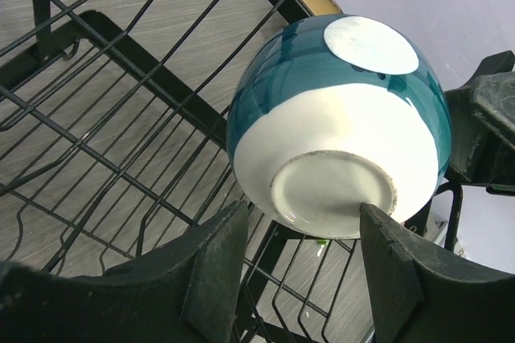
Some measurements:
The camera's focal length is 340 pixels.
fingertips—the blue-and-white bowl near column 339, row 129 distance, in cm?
4.5 cm

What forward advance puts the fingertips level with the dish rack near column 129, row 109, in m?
0.191 m

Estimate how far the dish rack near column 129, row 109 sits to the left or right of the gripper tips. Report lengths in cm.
Left by 18.8 cm

